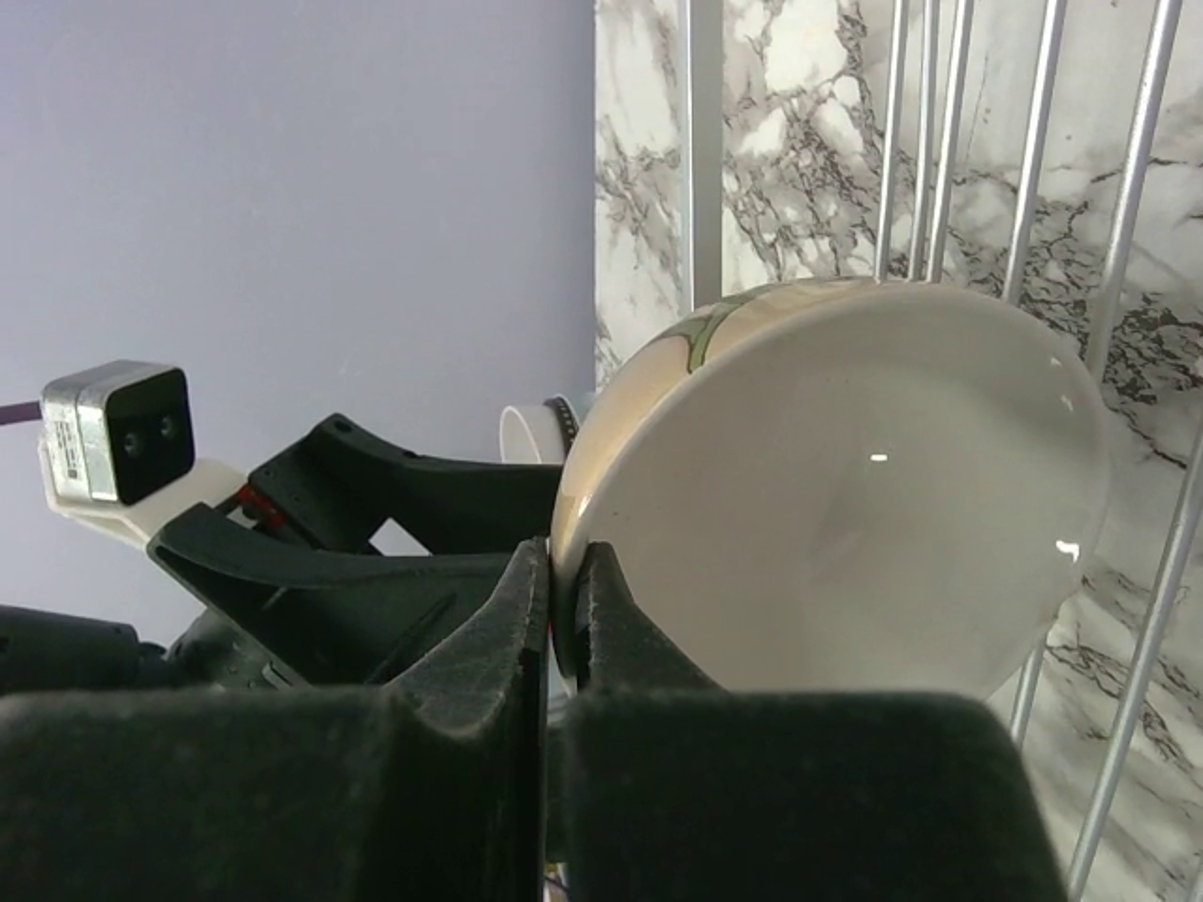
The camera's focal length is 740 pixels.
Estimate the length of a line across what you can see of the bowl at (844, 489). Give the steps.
True span ≈ 11.2 cm
Opposite edges: (562, 476), (1105, 493)
Apparent span = √((1105 - 562)² + (493 - 476)²) = 543 px
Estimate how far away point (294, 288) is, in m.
0.58
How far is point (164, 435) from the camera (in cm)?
26.1
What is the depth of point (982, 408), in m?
0.15
